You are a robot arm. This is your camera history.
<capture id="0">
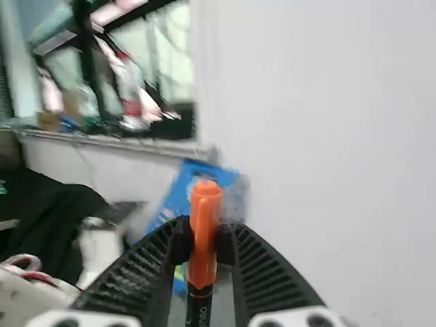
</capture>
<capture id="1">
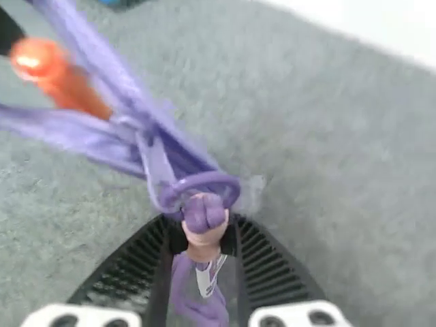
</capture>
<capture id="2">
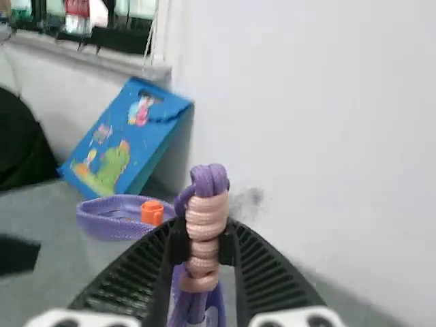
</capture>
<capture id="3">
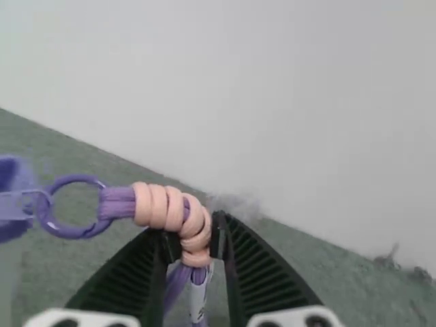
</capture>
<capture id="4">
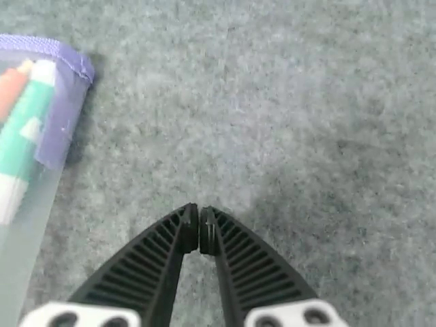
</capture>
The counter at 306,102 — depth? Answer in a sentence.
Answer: I'd say 17.3 centimeters.
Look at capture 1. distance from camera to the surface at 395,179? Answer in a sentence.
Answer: Its depth is about 27.9 centimeters.
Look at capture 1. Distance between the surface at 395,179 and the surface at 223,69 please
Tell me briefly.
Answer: About 22.5 centimeters apart.
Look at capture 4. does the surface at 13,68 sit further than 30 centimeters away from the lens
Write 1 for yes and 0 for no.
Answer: 0
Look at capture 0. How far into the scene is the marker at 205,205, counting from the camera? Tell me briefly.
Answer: 11.8 centimeters.
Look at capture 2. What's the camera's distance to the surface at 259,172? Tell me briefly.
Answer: 53.4 centimeters, roughly.
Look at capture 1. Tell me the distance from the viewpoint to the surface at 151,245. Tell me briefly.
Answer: Looks like 10.5 centimeters.
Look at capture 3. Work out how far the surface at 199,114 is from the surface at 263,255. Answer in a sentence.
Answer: It comes to 34.2 centimeters.
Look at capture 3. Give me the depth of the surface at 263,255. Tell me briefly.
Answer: Maybe 10.1 centimeters.
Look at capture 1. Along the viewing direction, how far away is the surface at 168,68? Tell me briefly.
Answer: Depth: 38.1 centimeters.
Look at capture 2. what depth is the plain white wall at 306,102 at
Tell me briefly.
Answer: 46.1 centimeters, roughly.
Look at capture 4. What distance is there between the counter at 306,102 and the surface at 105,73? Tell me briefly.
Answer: Straight line: 11.4 centimeters.
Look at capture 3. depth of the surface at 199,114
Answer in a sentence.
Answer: It's 42.6 centimeters away.
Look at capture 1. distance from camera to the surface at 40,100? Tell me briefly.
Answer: Close to 35.7 centimeters.
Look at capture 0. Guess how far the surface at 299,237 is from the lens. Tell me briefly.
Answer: Close to 58.0 centimeters.
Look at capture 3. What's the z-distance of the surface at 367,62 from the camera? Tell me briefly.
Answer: Estimated at 37.8 centimeters.
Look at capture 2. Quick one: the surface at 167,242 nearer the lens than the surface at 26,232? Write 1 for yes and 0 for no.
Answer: 1
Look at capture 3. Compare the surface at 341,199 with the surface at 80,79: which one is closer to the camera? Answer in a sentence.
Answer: That's the surface at 80,79.
